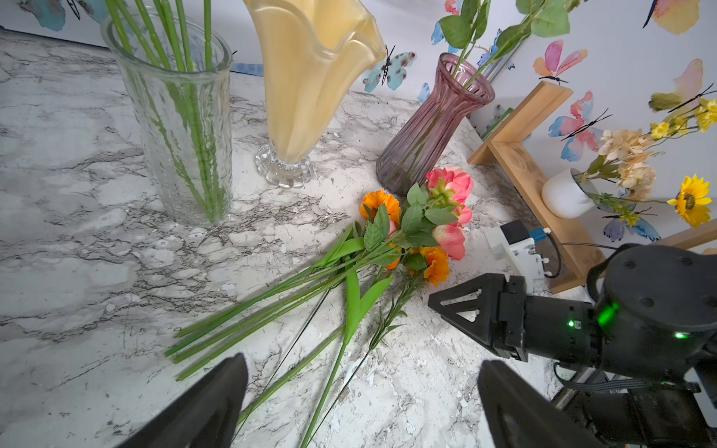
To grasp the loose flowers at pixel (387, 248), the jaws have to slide right.
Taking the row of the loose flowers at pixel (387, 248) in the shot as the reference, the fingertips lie below it.
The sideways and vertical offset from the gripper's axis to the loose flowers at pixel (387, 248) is 4 centimeters right and 11 centimeters down.
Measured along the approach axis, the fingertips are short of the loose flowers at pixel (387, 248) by 26 centimeters.
